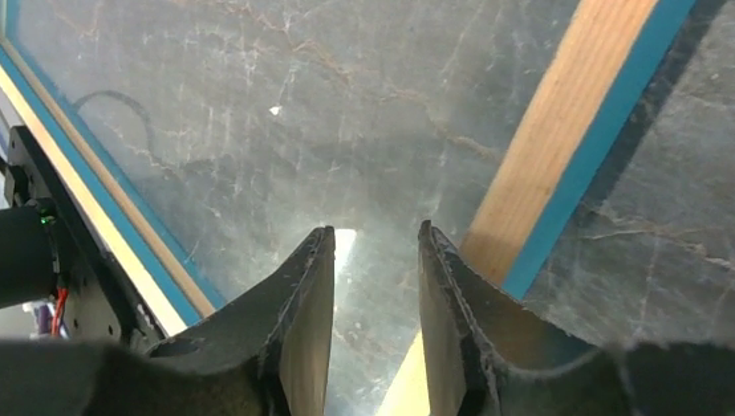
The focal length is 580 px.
The estimated depth of the point at [702, 96] from the camera is 11.8 cm.
From the viewpoint of this photo, the point at [147, 235] is 29.2 cm away.
Measured from the camera, the closer of the point at [295, 237] and the point at [369, 8] is the point at [369, 8].
The point at [669, 100] appears at a camera distance of 12.3 cm.
